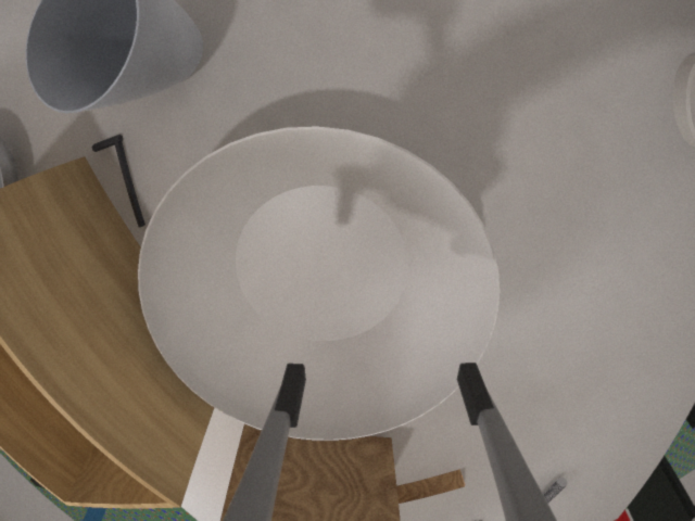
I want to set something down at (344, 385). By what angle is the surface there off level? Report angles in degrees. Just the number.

54

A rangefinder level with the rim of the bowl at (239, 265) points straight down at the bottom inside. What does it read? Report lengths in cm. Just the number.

7

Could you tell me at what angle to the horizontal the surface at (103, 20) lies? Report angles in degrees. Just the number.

83

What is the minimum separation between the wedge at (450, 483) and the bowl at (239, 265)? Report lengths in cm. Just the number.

23

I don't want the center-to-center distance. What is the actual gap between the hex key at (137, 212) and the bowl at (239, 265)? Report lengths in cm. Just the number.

6

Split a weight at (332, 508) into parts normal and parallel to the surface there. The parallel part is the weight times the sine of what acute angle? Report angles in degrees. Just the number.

90

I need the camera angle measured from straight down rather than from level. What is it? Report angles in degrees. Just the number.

25

